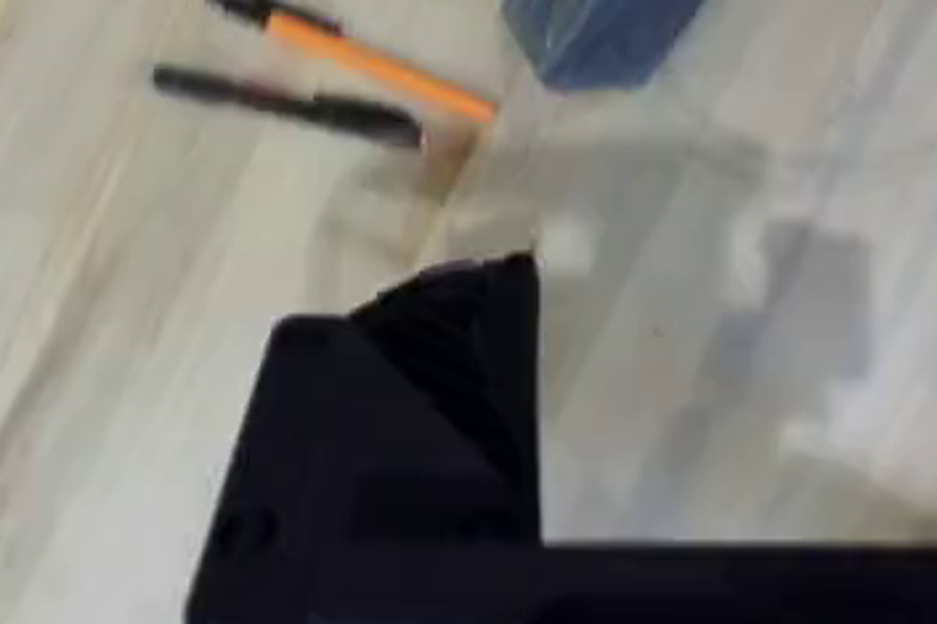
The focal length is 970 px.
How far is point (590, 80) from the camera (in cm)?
41.6
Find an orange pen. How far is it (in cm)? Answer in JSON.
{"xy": [290, 22], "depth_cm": 44.5}
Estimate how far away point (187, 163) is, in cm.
45.3
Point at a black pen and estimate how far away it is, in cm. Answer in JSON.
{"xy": [362, 118], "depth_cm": 44.5}
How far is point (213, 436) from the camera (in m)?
0.447
